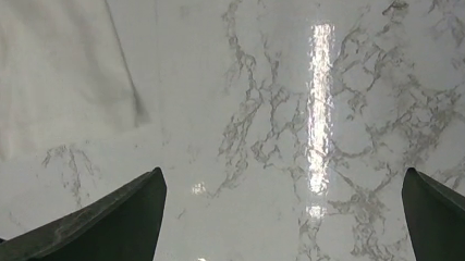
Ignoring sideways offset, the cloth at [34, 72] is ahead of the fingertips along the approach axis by 18 cm.
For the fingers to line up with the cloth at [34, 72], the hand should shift 21 cm to the left.
